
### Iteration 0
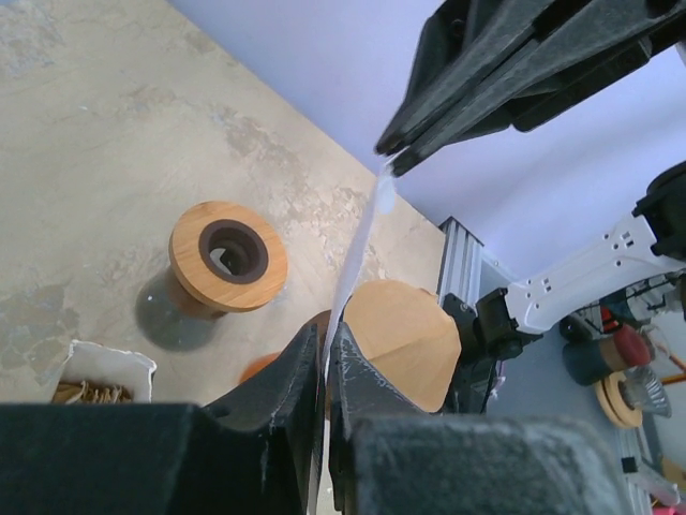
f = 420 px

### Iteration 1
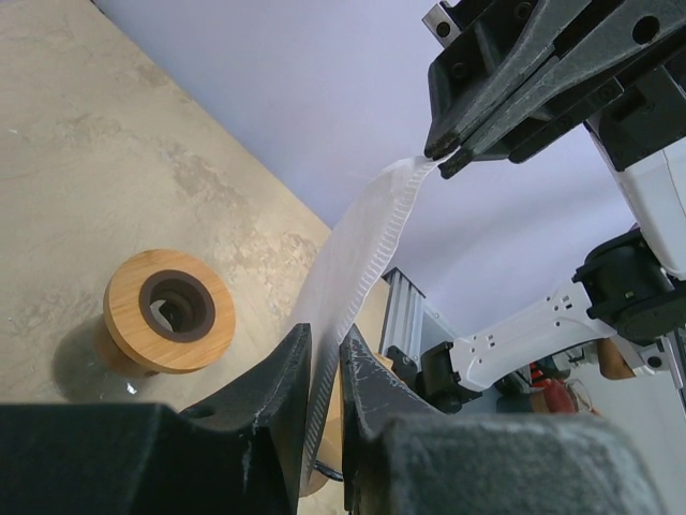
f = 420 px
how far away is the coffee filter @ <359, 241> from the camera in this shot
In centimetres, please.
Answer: 14.0 cm
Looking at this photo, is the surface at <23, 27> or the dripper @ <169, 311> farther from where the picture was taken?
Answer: The surface at <23, 27>
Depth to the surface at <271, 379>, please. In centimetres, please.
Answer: 9.2 cm
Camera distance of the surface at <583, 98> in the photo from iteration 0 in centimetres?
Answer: 15.9 cm
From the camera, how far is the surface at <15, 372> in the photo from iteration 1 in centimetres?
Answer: 34.2 cm
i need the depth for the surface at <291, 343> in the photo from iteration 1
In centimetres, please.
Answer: 11.7 cm
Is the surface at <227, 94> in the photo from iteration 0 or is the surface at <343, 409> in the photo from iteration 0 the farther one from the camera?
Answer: The surface at <227, 94> in the photo from iteration 0
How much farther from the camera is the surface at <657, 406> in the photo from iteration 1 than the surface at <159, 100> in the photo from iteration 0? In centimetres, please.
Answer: 69.2 cm
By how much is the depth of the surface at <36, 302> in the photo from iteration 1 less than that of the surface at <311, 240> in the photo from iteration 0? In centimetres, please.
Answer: 22.8 cm
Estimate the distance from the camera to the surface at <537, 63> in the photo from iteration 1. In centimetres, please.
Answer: 12.7 cm
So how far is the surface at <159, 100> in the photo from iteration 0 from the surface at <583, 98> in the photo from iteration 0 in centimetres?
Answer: 55.3 cm
